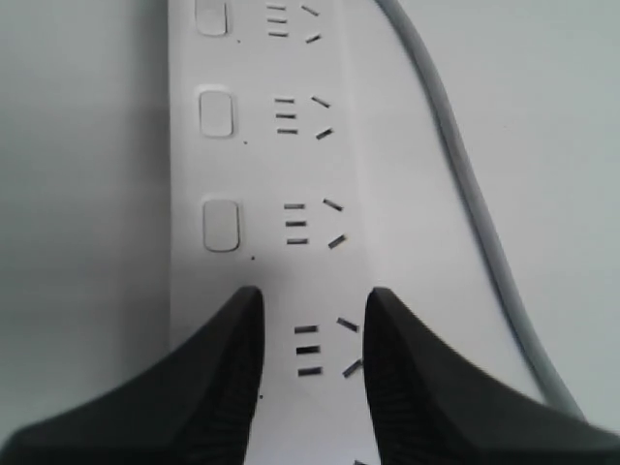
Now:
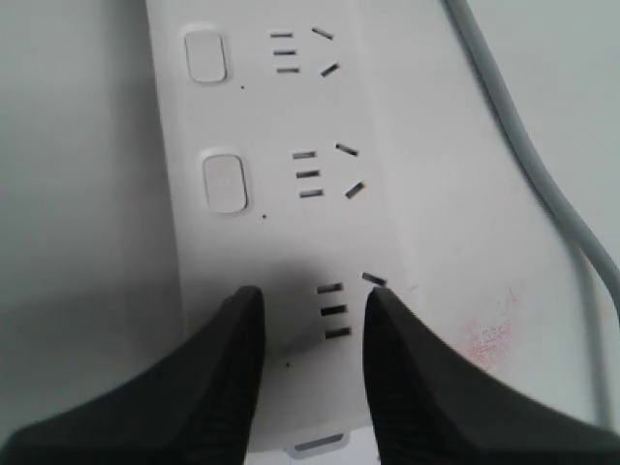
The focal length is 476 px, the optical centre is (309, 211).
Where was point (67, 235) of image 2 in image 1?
[56, 374]
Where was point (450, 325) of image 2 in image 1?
out of view
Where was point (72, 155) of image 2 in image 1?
[72, 290]
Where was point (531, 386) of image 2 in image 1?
out of view
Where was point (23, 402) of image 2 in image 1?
out of view
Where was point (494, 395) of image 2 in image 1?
on the gripper
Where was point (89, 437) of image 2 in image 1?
on the gripper
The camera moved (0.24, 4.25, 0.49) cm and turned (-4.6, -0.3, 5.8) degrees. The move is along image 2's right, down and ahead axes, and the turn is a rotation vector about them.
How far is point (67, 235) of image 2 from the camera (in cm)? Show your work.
In image 1: (56, 374)
Lens distortion: small
With the camera's turn undone = (56, 374) rotated by (4.6, 0.3, -5.8) degrees = (81, 356)
Disparity in y = 356 - 235 = 121 px
Pixels from centre = 356 - 211 = 145 px
Depth = (focal length * move down - pixels from centre * move ahead) / disparity = (476 * 4.25 - 145 * 0.49) / 121 = (2023 - 71.05) / 121 = 1951.95 / 121 = 16.1 cm
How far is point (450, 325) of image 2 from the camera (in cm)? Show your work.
In image 1: out of view, so can't triangulate
Depth by eye ~ 19.5 cm
